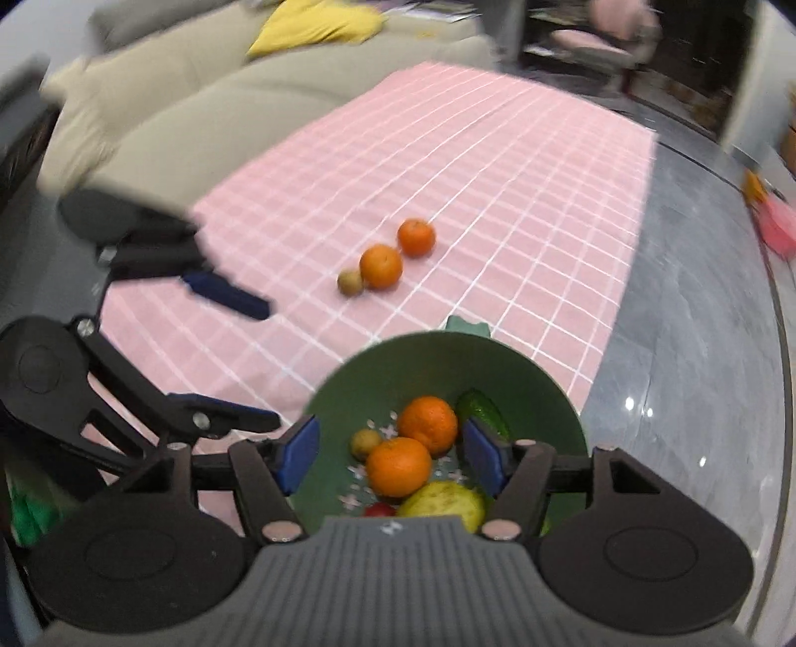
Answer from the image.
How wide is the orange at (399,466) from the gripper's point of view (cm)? 5 centimeters
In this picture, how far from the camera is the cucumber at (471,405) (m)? 0.28 meters
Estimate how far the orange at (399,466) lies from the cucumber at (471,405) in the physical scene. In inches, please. 3 inches
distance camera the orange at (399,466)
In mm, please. 245 millimeters
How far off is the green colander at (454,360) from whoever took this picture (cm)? 28 centimeters
